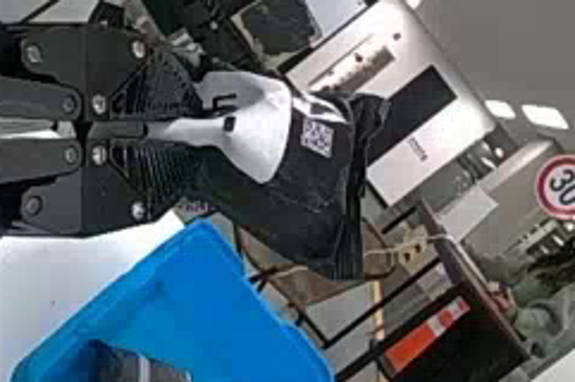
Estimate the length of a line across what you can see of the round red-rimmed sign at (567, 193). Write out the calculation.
Real size: about 45.8 cm
Edge pixels: (567, 156), (567, 218)
Size in pixels = 218 - 156 = 62 px
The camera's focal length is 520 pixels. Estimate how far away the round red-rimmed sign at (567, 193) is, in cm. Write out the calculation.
Distance = focal length * real size / size in pixels = 520 * 45.8 / 62 = 384.1 cm
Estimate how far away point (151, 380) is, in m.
0.386
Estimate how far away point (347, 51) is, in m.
7.804
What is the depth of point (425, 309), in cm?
174.4
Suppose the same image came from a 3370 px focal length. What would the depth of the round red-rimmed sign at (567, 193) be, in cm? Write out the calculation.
Distance = focal length * real size / size in pixels = 3370 * 45.8 / 62 = 2489.5 cm
